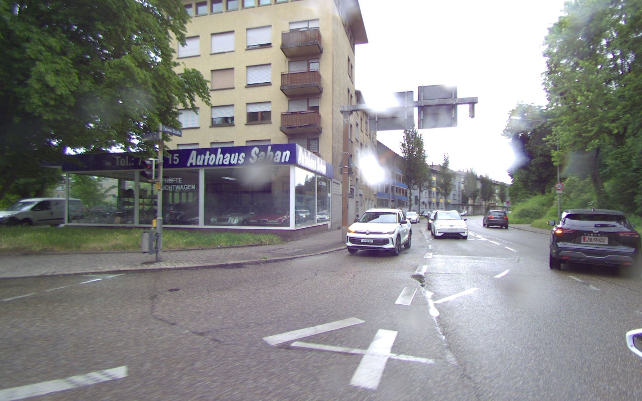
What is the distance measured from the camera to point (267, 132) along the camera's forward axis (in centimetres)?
2449

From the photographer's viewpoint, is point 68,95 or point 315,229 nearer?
point 68,95

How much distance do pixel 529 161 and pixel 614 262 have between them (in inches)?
1931

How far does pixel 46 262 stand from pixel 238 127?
60.9ft

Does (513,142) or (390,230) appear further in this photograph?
(513,142)

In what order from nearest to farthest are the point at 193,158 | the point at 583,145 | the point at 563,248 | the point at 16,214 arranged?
the point at 563,248
the point at 193,158
the point at 16,214
the point at 583,145

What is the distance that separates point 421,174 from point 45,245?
5082cm

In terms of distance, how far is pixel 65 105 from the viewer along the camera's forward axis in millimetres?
10255

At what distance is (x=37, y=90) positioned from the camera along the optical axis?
874cm

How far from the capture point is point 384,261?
37.7 feet

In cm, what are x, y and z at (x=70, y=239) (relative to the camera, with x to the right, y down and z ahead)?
(-808, 113, 1050)

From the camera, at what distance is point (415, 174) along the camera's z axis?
176ft

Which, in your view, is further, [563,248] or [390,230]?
[390,230]

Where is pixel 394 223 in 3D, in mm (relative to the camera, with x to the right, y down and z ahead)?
(2578, 717, 11950)

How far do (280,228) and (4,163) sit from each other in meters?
11.2

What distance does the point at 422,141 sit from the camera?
199 feet

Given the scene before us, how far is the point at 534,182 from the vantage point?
49.5m

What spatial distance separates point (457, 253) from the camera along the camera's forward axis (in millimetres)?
11038

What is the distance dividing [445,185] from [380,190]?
30.6m

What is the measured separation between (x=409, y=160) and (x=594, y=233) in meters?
47.5

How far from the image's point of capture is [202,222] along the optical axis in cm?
1668

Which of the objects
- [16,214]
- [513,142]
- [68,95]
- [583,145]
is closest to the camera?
[68,95]

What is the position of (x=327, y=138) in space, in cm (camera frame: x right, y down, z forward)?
(28, -442, 2334)
